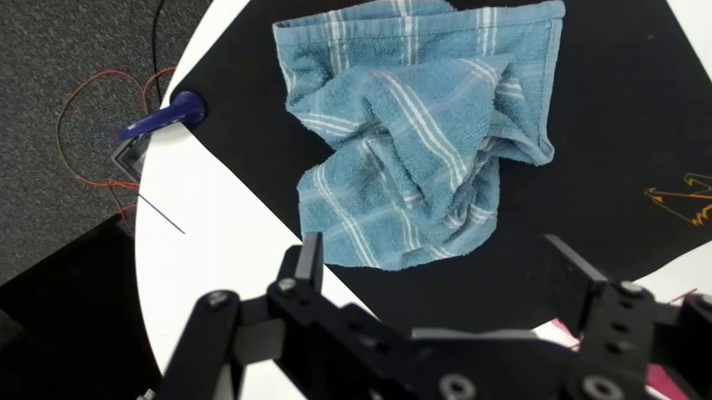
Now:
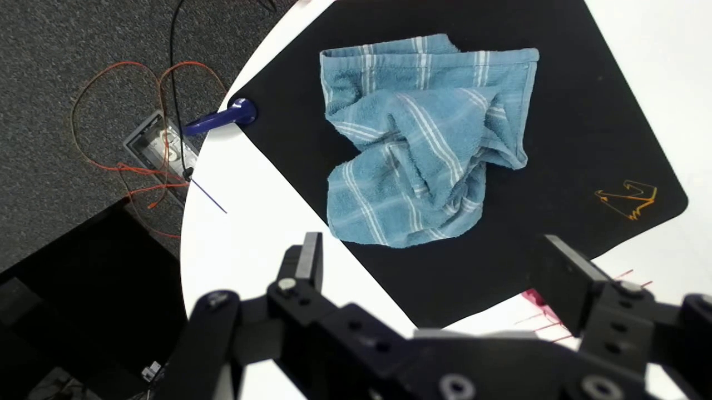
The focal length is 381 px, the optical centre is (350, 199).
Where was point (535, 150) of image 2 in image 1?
[563, 139]
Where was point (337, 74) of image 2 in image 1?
[297, 51]
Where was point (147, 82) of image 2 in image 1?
[131, 91]
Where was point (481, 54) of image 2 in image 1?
[486, 12]
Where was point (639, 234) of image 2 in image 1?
[706, 243]
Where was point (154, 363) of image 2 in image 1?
[149, 391]
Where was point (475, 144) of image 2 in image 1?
[483, 131]
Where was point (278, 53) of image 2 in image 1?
[225, 30]
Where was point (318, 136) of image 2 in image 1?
[283, 135]
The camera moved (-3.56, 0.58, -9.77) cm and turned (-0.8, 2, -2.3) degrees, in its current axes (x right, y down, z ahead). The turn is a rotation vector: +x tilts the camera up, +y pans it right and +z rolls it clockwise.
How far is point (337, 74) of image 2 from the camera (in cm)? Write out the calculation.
Match in image 1: (297, 51)
Lens distortion: small
Corrected for the turn = (297, 51) rotated by (0.8, -2, 2.3) degrees = (289, 42)
Parallax in x = 289 - 337 = -48 px
Pixels from centre = 289 - 350 = -61 px
Depth = (focal length * move right - pixels from centre * move ahead) / parallax = (381 * (-3.56) - (-61) * (-9.77)) / (-48) = (-1356.36 - 595.97) / (-48) = -1952.33 / (-48) = 40.7 cm
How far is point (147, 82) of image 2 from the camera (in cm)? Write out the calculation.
Match in image 1: (131, 91)
Lens distortion: small
Corrected for the turn = (131, 91) rotated by (0.8, -2, 2.3) degrees = (117, 74)
Parallax in x = 117 - 147 = -30 px
Pixels from centre = 117 - 350 = -233 px
Depth = (focal length * move right - pixels from centre * move ahead) / parallax = (381 * (-3.56) - (-233) * (-9.77)) / (-30) = (-1356.36 - 2276.41) / (-30) = -3632.77 / (-30) = 121.1 cm
